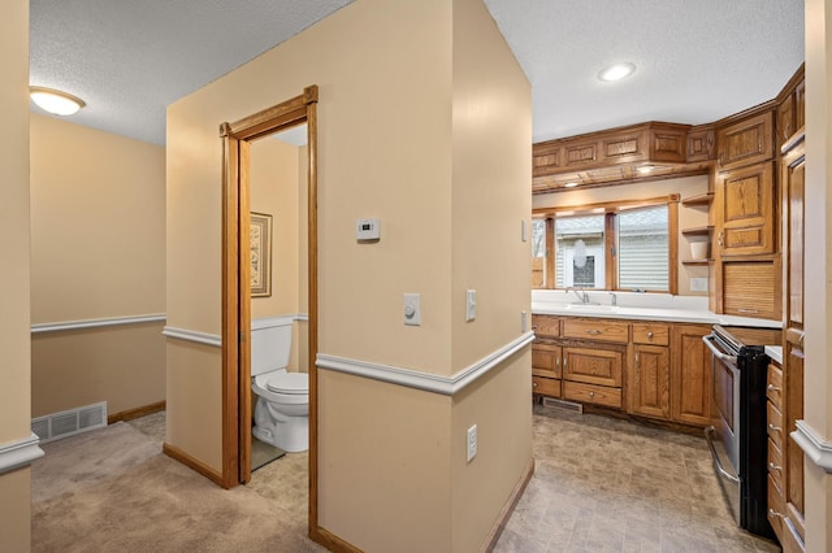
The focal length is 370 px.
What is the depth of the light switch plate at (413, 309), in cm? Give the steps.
Edge pixels: (411, 293), (412, 325)
Actual size ≈ 12.4 cm
Size in pixels = √((412 - 411)² + (325 - 293)²) = 32 px
Distance = focal length × actual size / size in pixels = 370 × 12.4 / 32 = 143.4 cm
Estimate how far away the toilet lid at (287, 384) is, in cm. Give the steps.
Edge pixels: (267, 383), (308, 383)
Actual size ≈ 29.1 cm
Size in pixels = 308 - 267 = 41 px
Distance = focal length × actual size / size in pixels = 370 × 29.1 / 41 = 262.6 cm
